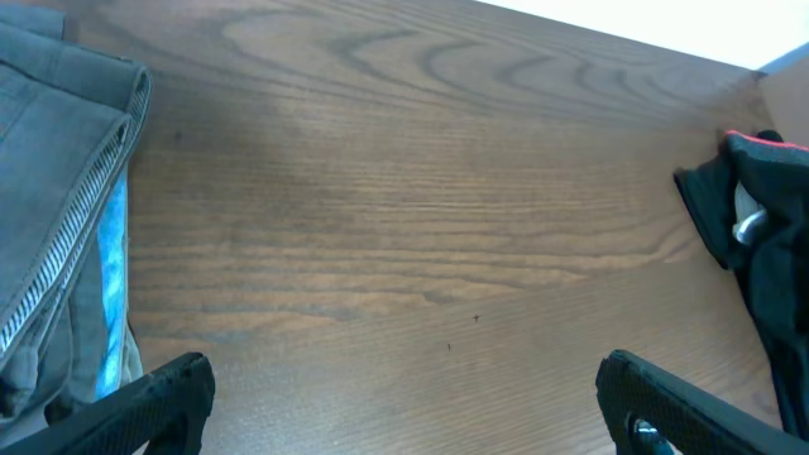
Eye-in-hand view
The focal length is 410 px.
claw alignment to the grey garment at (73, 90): 7.3 inches left / 1.6 inches up
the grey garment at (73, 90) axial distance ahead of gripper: 6.5 inches
